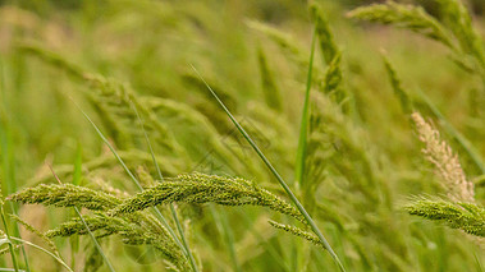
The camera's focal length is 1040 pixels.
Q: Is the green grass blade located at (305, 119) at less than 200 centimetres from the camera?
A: yes
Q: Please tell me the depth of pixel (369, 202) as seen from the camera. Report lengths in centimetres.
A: 117.7 centimetres
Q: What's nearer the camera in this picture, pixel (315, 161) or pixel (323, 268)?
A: pixel (315, 161)
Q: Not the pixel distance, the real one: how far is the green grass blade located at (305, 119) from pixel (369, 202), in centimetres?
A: 14.4 centimetres
